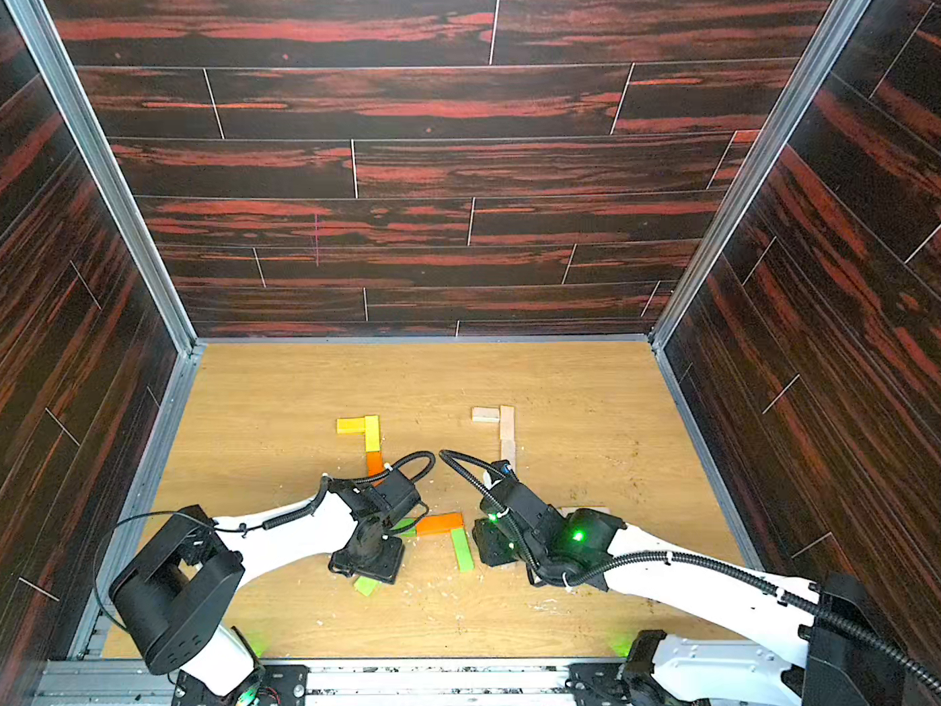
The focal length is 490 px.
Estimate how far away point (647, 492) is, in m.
0.960
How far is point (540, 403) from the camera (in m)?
1.093
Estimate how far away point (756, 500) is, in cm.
92.2
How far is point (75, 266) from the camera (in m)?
0.840
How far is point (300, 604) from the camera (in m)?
0.836
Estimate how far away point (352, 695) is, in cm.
75.9
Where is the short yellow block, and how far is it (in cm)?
(347, 427), 103.5 cm
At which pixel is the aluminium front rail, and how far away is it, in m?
(352, 704), 0.740 m
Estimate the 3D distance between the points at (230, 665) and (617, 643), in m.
0.598
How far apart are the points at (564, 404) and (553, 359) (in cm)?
12.8
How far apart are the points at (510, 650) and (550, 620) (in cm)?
8.6
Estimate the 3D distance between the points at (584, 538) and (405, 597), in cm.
39.0
